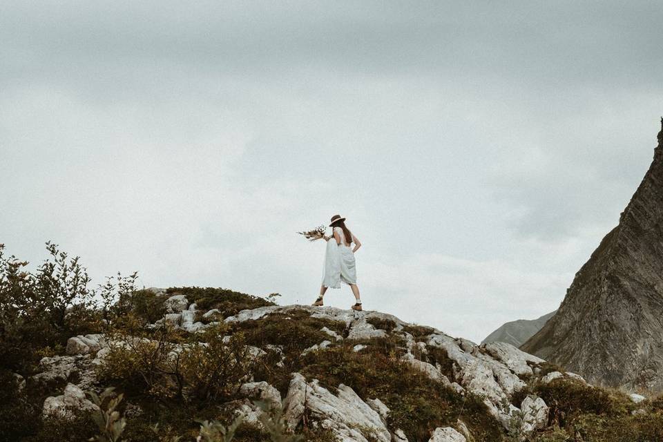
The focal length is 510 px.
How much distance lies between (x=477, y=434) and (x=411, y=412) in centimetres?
169

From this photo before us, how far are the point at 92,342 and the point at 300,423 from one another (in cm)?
611

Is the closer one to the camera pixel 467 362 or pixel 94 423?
pixel 94 423

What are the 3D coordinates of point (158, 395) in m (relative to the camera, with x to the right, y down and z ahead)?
(-3.12, 3.14, 9.20)

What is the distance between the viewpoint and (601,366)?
151 feet

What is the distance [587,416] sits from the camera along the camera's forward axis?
1228 cm

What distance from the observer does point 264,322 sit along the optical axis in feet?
56.1

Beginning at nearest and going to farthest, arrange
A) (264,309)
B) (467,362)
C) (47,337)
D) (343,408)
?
(343,408) → (47,337) → (467,362) → (264,309)

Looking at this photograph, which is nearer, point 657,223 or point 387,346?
point 387,346

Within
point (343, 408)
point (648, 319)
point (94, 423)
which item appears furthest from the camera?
point (648, 319)

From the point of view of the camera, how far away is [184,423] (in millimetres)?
8555

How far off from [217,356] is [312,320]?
874 cm

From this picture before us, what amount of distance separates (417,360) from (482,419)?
2767 mm

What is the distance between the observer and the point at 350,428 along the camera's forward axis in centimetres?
936

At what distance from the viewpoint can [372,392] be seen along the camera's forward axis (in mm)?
11555

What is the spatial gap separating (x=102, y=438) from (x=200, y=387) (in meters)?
6.01

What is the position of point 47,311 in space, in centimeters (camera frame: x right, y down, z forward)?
(-767, 243, 1380)

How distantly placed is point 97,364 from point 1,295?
2822 mm

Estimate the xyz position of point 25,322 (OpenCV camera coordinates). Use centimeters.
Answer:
(-665, 220, 1110)

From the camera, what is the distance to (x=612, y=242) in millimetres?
53469

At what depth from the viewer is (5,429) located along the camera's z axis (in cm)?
779

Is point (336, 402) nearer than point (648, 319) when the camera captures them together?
Yes

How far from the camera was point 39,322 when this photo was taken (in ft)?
36.7
